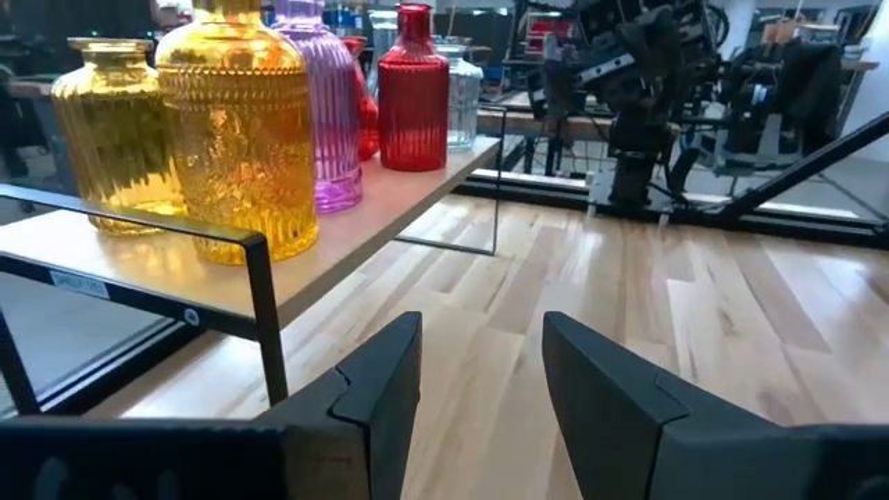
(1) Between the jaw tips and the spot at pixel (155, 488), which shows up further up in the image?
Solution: The jaw tips.
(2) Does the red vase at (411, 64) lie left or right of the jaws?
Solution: left
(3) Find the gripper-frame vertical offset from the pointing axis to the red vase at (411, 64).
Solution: Up by 7.4 cm.
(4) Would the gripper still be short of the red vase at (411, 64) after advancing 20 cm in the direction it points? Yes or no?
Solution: Yes.
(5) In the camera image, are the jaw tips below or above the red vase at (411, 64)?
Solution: Below.
